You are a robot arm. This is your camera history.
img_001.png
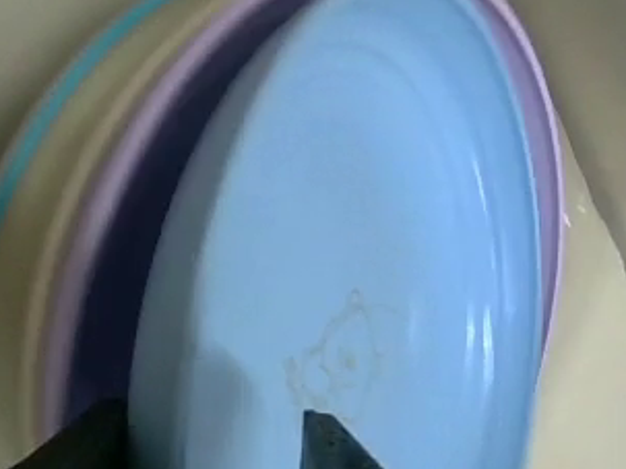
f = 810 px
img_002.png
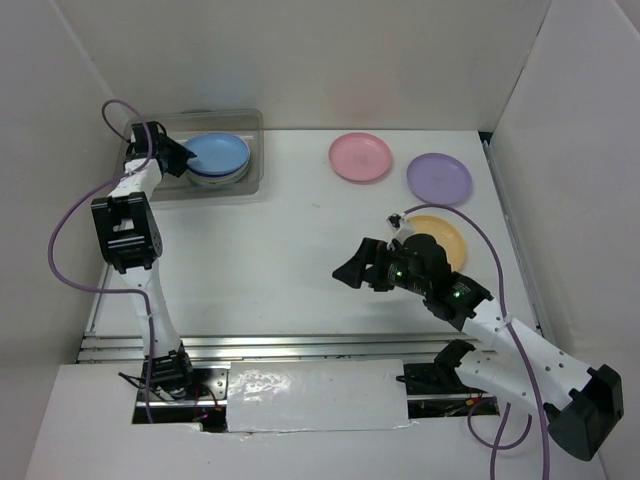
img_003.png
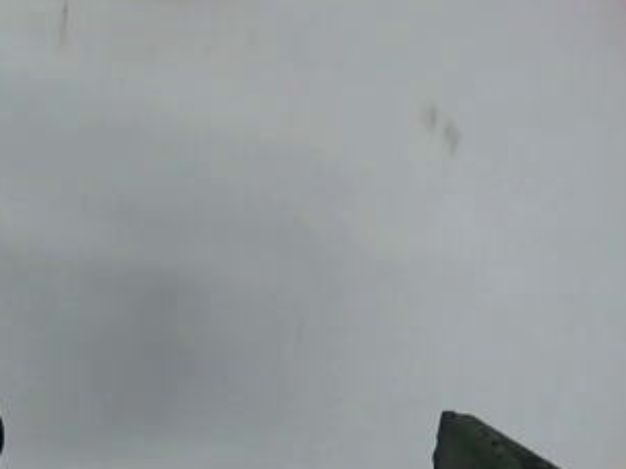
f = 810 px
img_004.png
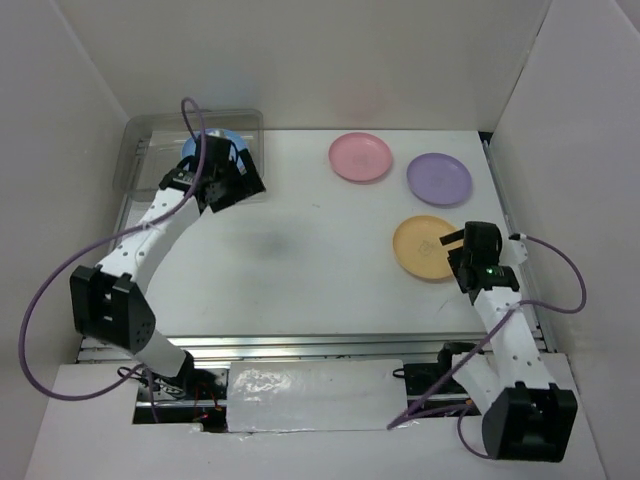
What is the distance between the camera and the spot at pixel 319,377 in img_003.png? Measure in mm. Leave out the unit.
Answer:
369
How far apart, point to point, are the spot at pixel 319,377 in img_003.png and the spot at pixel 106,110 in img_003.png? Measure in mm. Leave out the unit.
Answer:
150
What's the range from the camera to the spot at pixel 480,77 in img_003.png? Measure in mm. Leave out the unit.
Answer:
395
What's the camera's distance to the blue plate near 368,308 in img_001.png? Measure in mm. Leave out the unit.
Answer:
207
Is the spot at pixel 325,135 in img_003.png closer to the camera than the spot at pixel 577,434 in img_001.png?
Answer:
yes
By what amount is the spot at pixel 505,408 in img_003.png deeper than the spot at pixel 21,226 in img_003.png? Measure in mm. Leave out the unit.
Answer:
114
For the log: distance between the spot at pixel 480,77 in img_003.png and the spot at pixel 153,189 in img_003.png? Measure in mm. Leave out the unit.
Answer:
165
